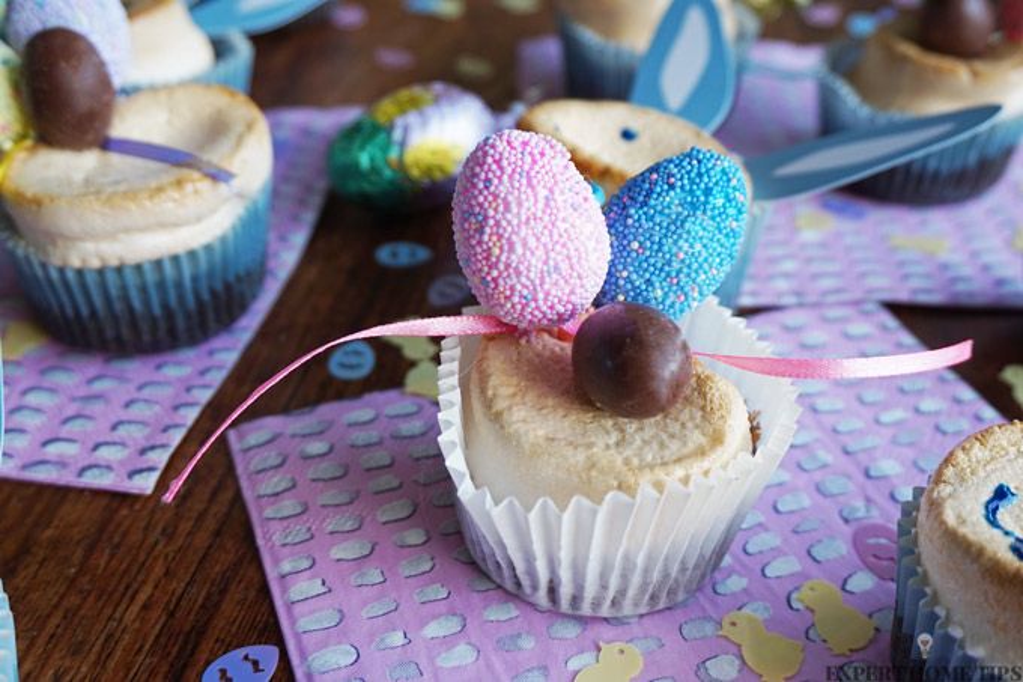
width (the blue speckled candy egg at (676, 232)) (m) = 0.027
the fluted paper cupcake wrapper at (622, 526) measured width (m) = 0.067
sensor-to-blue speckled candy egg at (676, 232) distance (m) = 0.324
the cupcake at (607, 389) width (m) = 0.067
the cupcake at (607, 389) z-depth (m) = 0.307
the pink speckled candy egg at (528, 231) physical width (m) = 0.028
